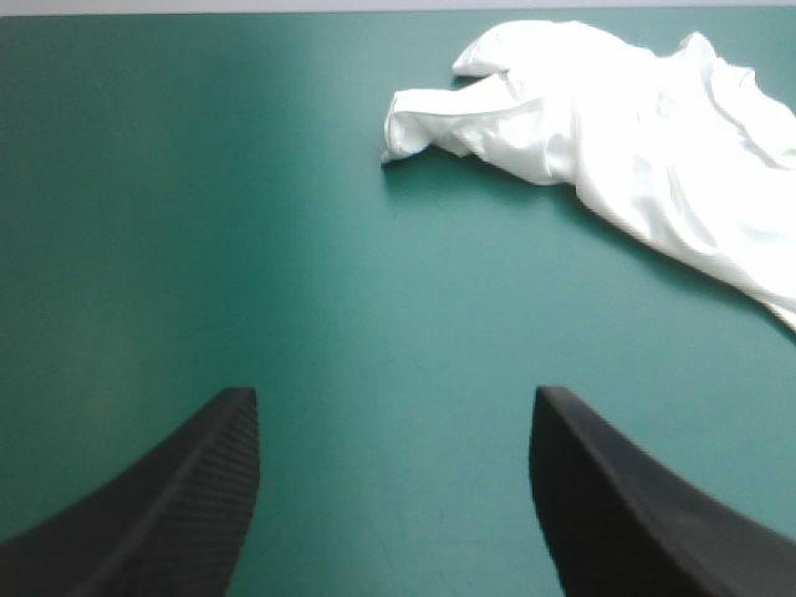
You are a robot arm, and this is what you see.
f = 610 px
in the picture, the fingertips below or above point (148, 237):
Below
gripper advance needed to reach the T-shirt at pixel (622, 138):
37.9 centimetres
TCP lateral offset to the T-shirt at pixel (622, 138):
Right 17.9 centimetres
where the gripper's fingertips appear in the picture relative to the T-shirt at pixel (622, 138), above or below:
Below
